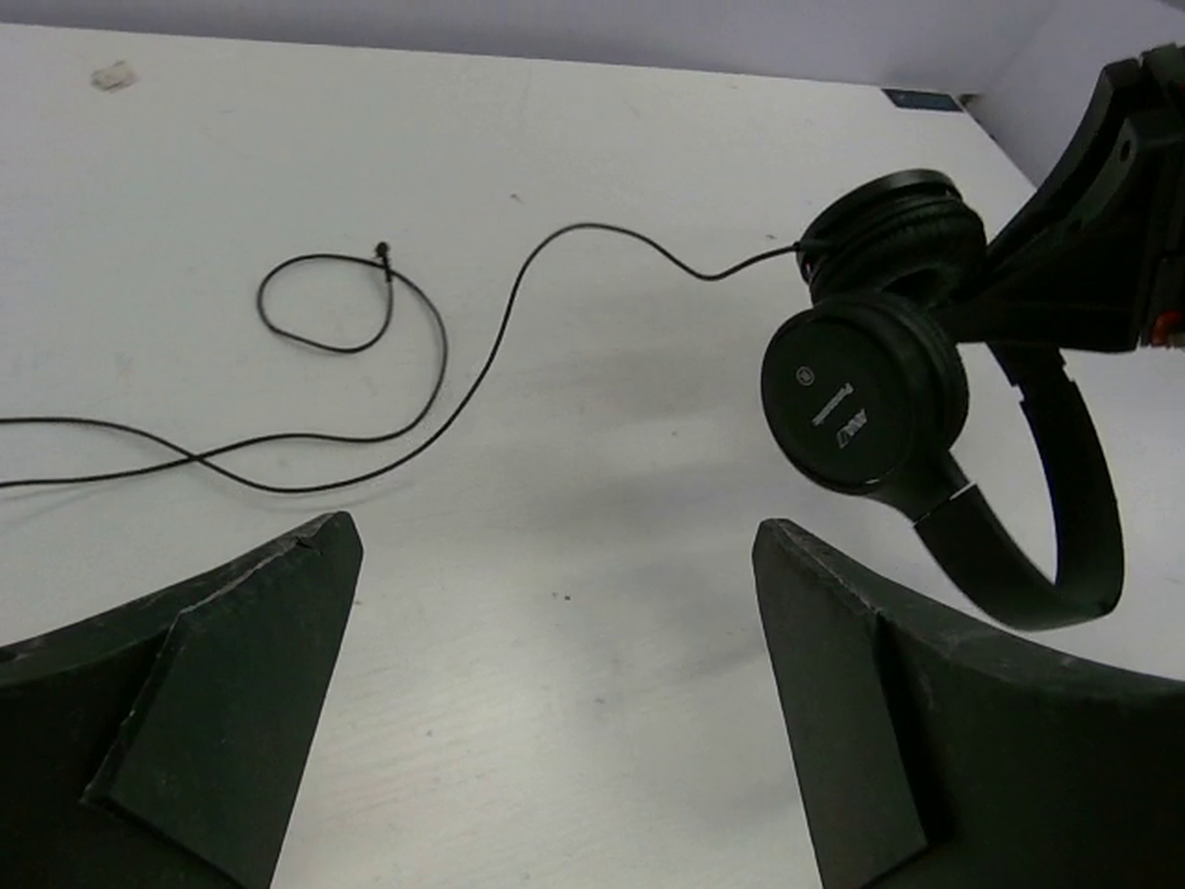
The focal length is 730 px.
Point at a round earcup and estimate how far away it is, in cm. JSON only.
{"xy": [902, 236], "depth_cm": 27.4}
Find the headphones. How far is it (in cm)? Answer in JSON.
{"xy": [865, 397], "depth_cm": 24.4}
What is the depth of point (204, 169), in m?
0.447
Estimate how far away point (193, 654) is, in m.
0.090
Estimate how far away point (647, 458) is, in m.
0.426
